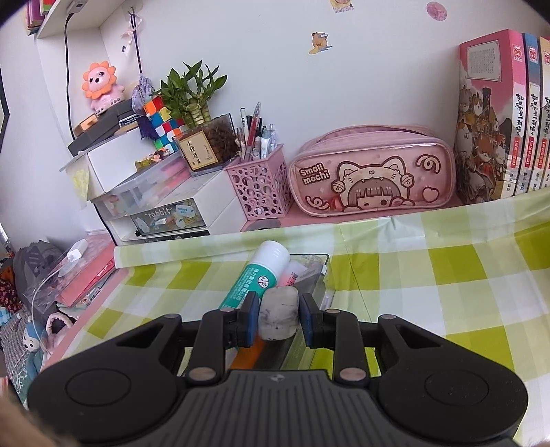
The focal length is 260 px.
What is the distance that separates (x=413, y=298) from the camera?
8.01 inches

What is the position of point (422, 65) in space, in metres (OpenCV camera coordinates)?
(0.206, -0.246, 0.257)

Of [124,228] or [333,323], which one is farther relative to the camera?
[124,228]

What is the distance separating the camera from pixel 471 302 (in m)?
0.171

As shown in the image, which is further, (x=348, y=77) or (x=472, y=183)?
(x=348, y=77)

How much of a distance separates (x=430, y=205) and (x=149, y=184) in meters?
0.392

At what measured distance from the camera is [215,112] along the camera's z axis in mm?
391

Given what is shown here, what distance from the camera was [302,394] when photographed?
0.049 metres

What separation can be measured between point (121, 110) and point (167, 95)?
124mm

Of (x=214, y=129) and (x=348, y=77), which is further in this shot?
(x=214, y=129)

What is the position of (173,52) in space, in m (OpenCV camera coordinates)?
(-0.180, -0.323, 0.330)

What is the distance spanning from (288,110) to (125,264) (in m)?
0.363

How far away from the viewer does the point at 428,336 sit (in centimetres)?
6.8

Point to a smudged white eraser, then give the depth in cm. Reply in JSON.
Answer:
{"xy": [277, 318], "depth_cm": 13.1}

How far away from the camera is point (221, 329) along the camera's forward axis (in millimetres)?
82

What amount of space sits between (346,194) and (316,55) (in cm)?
21.1

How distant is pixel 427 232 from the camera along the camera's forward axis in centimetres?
25.5

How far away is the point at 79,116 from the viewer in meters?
0.327
